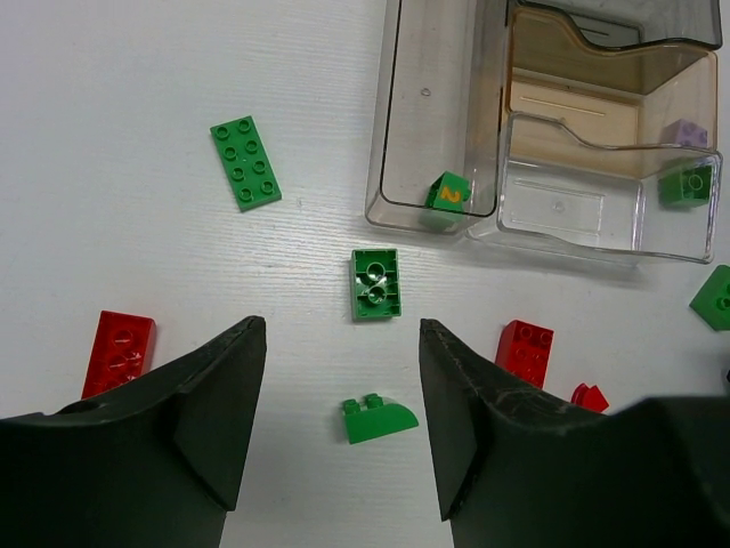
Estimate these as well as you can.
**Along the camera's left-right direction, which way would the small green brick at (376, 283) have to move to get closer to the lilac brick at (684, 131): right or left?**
right

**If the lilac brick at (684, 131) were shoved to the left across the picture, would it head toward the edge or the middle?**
the middle

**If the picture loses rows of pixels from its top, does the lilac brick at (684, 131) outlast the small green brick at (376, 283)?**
no

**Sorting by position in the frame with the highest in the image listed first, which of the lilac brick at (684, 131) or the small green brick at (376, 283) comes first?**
the lilac brick

